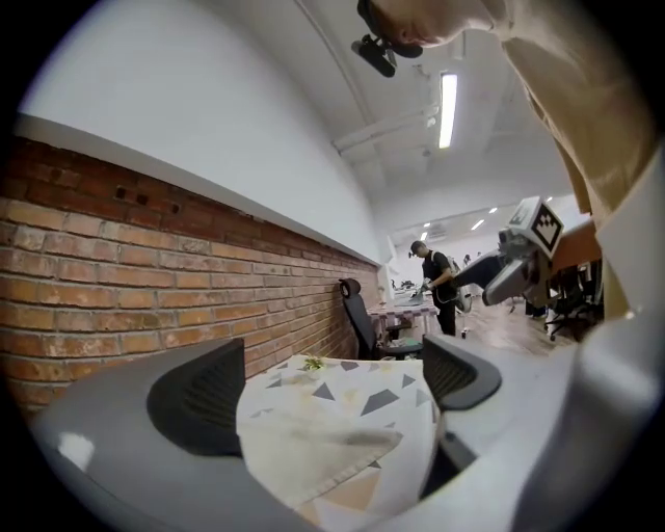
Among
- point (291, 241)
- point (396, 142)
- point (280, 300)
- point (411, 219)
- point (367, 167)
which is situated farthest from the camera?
point (411, 219)

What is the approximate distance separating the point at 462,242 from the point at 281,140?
519.2cm

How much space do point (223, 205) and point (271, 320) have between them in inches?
21.16

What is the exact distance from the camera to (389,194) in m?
2.868

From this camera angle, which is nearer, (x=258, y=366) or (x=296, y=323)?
(x=258, y=366)

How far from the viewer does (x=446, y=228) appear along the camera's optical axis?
4003mm

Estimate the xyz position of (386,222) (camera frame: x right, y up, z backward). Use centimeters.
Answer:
(99.4, 79.7, -290.1)

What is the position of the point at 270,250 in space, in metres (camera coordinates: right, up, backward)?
(-0.316, 0.063, -0.735)

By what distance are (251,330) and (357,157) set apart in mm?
2563

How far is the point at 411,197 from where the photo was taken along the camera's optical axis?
104.91 inches

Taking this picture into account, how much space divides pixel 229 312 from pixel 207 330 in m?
0.103

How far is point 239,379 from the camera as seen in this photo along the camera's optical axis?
0.085m

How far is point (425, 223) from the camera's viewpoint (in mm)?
2607

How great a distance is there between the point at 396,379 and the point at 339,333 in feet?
2.644

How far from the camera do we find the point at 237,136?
1.473ft

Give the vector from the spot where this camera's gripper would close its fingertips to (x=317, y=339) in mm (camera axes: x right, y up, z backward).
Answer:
(-118, -424, -815)

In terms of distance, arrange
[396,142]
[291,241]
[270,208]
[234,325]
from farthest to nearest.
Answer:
[396,142], [291,241], [270,208], [234,325]

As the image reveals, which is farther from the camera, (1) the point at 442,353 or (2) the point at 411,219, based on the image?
(2) the point at 411,219

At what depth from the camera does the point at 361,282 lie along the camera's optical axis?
1.936 meters

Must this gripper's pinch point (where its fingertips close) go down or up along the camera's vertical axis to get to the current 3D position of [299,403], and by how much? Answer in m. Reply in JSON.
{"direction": "down", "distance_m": 0.347}

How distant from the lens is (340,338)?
1.179 meters

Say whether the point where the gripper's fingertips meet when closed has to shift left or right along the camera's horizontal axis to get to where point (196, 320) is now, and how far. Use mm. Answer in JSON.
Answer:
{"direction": "left", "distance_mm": 445}

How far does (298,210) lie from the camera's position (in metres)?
0.770

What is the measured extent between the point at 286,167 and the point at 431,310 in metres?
1.669

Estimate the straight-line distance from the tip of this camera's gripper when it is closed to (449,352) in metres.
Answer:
0.071

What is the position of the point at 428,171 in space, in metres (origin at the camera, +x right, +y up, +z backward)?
(1.805, 1.773, -2.484)

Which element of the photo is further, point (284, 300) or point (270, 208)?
point (284, 300)
